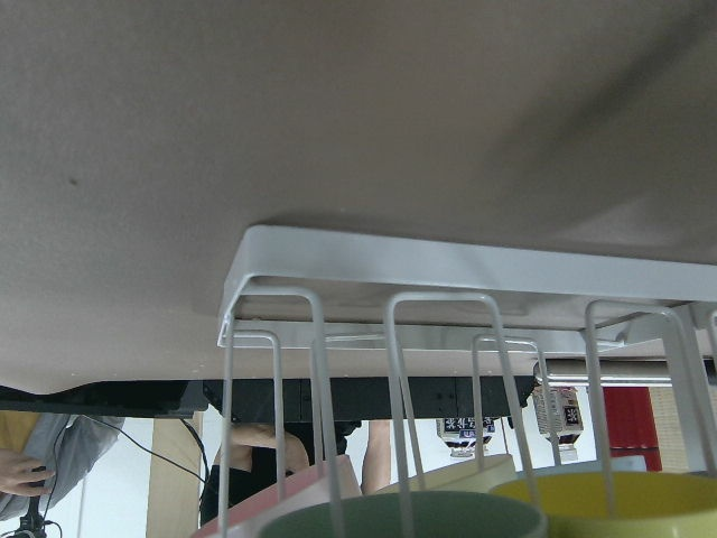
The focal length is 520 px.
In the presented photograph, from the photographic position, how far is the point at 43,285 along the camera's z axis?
195mm

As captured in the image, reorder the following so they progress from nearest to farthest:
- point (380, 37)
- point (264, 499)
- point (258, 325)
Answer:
point (380, 37), point (264, 499), point (258, 325)

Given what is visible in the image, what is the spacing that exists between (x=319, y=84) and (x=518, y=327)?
0.252 metres

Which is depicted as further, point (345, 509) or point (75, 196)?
point (345, 509)

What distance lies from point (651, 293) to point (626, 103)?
107 millimetres

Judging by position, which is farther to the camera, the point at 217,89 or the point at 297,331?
the point at 297,331

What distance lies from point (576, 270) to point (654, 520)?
7.5 cm

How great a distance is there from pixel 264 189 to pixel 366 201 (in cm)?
2.5

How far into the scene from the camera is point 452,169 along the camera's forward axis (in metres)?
0.116

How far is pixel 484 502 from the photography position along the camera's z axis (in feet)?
0.518

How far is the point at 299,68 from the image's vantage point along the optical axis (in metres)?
0.082

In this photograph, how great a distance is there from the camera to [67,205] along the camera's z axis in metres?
0.128

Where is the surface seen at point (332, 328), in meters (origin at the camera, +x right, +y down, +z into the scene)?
(-0.014, 0.030, 0.272)

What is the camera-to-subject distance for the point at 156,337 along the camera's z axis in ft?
1.015

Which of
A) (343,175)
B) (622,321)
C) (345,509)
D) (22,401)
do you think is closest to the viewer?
(343,175)

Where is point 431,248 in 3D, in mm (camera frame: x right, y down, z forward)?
(22, -7, 157)

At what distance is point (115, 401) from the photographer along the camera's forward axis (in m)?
0.580

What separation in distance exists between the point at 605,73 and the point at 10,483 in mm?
1429

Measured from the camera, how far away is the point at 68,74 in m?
0.081

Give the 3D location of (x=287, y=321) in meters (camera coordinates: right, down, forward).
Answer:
(-0.037, 0.025, 0.268)

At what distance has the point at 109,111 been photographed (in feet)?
0.298

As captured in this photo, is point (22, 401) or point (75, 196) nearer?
point (75, 196)

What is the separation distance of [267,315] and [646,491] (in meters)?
0.173
